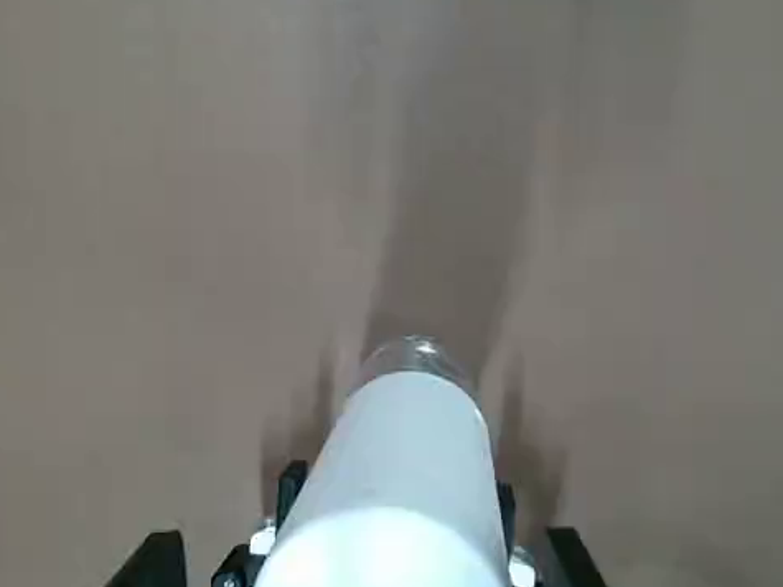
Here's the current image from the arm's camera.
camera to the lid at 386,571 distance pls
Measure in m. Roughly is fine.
0.13 m or so.

